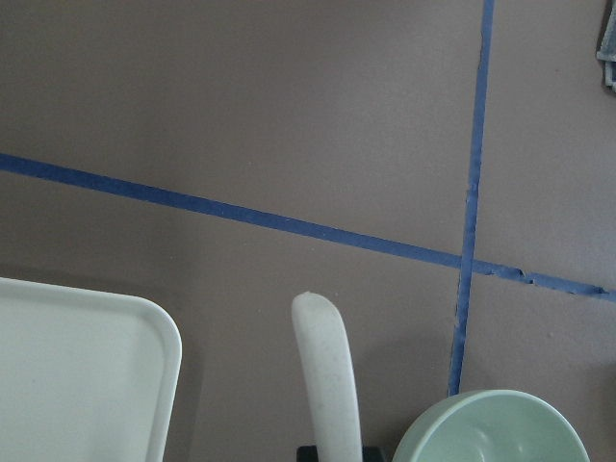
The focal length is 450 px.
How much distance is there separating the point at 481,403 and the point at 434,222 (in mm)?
129

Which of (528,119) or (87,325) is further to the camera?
(528,119)

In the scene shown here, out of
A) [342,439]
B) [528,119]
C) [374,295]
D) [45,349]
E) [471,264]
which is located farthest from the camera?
[528,119]

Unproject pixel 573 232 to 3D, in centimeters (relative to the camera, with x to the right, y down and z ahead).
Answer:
(21.9, -0.1, 37.0)

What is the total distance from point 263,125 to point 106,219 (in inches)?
4.74

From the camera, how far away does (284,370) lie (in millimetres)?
292

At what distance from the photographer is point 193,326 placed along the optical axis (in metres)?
0.282

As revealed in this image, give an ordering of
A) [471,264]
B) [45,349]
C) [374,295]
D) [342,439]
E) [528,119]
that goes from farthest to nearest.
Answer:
1. [528,119]
2. [471,264]
3. [374,295]
4. [45,349]
5. [342,439]

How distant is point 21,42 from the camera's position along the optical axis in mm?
280

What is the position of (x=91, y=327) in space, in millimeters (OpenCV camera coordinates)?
(-128, 56, 265)

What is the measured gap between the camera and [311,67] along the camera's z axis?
0.329m

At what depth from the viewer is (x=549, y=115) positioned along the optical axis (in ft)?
1.247

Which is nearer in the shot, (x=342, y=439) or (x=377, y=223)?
(x=342, y=439)

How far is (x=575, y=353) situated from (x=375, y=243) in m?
0.188

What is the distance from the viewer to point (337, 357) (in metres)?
0.138

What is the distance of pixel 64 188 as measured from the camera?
10.79 inches

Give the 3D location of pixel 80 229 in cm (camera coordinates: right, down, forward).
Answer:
(-13.9, -0.3, 27.3)

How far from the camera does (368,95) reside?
0.338m

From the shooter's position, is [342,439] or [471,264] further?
[471,264]

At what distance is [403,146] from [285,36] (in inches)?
4.70

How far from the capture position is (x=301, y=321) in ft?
0.489

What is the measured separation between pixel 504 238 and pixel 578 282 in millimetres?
77

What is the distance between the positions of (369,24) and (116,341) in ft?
0.949
